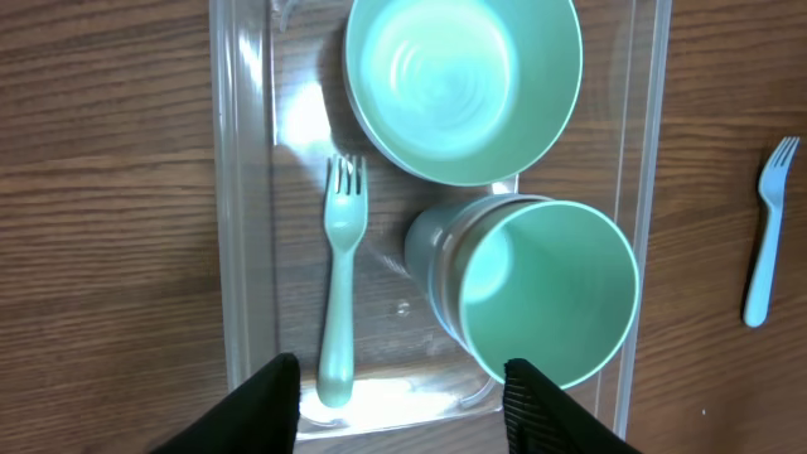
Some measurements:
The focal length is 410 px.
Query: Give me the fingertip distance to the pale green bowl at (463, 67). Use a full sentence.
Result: The gap between the jaw tips and the pale green bowl at (463, 67) is about 195 mm.
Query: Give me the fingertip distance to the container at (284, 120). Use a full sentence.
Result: The gap between the jaw tips and the container at (284, 120) is about 184 mm.
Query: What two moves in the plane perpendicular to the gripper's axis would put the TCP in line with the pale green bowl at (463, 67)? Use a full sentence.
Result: In gripper coordinates, pointing the fingers straight at the pale green bowl at (463, 67) calls for a shift of 34 mm right and 52 mm up.
